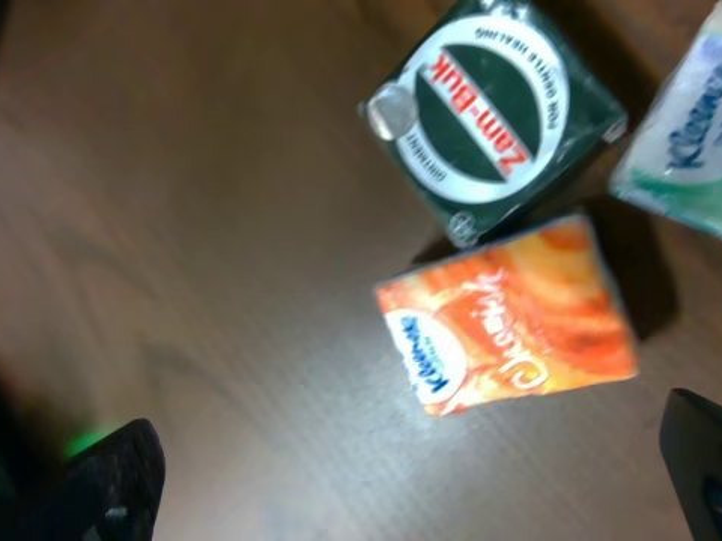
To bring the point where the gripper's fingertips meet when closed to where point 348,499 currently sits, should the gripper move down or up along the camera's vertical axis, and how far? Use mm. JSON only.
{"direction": "down", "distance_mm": 75}

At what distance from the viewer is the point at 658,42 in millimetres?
140

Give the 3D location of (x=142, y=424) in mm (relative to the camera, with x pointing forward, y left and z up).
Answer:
(93, 40, -29)

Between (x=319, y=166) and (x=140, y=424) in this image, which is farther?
(x=319, y=166)

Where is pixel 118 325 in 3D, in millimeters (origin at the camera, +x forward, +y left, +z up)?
(299, 143, -32)

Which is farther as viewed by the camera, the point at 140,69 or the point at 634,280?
the point at 140,69

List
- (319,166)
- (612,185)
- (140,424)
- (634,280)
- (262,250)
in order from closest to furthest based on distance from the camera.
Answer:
(140,424) → (612,185) → (634,280) → (319,166) → (262,250)

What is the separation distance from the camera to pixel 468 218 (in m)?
0.155

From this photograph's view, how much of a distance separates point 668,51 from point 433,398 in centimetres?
13.3

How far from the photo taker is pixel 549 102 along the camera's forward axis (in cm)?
13.6

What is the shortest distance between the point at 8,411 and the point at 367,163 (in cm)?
36.3

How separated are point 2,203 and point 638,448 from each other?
1.291 feet

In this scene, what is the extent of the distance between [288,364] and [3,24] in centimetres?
27.0

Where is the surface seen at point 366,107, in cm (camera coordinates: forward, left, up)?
(16.7, -0.2, 5.6)

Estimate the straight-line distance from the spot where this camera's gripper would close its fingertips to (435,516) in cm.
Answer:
13.8

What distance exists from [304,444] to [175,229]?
0.128 metres

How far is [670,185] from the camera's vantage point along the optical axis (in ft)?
0.396

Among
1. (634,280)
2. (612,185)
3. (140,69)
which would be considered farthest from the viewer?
(140,69)

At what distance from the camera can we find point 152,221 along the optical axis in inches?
10.53

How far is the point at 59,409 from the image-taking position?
0.350 m

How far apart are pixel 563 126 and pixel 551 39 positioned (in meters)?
0.025

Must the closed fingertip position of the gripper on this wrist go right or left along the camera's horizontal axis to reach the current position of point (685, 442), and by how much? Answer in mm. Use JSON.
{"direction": "right", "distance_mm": 50}

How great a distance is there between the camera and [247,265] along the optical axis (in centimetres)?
23.9

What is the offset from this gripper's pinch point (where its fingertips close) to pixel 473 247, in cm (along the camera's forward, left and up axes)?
(6.1, -3.0, 4.2)

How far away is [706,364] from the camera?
0.147 meters

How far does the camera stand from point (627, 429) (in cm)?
16.3

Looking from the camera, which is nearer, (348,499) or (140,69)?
(348,499)
